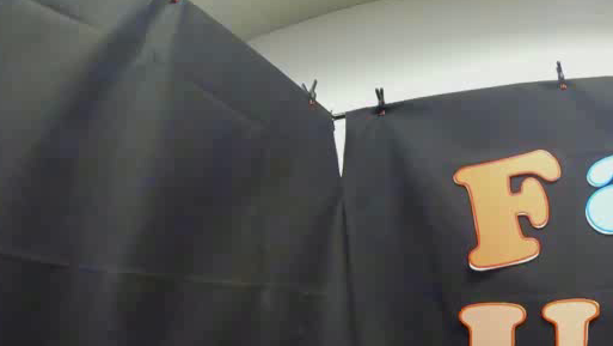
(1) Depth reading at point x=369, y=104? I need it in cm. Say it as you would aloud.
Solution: One hundred thirty-three centimetres
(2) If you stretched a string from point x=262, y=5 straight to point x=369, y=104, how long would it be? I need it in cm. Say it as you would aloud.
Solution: One hundred seventy-three centimetres
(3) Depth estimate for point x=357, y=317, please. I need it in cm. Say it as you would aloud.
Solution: Ninety-four centimetres
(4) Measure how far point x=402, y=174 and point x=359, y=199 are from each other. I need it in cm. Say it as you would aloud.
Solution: Sixteen centimetres
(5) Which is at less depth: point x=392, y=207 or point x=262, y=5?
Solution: Point x=392, y=207
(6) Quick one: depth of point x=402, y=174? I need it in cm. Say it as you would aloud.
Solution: One hundred twelve centimetres
